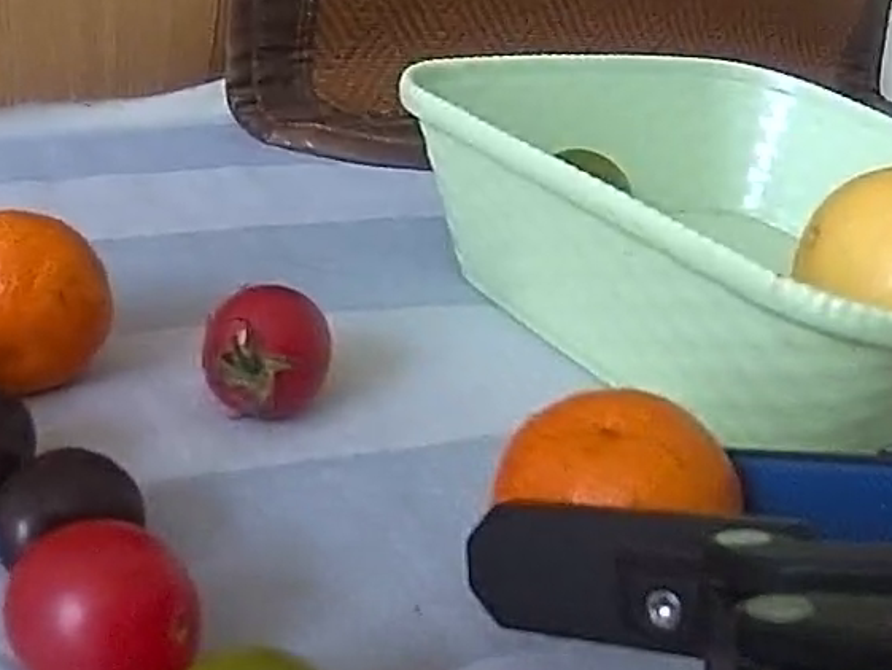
**Question:** Camera directions only: what left/right, up/down and forward/back move takes the red fruit at (271,335) to the orange at (15,284)?
(A) left 0.052 metres / up 0.010 metres / back 0.007 metres (B) right 0.052 metres / up 0.010 metres / back 0.007 metres
**Answer:** (A) left 0.052 metres / up 0.010 metres / back 0.007 metres

**Question:** Hey, quick question: would the red fruit at (271,335) be too wide for the gripper if the fingers open to 0.06 metres?
(A) No (B) Yes
**Answer:** (A) No

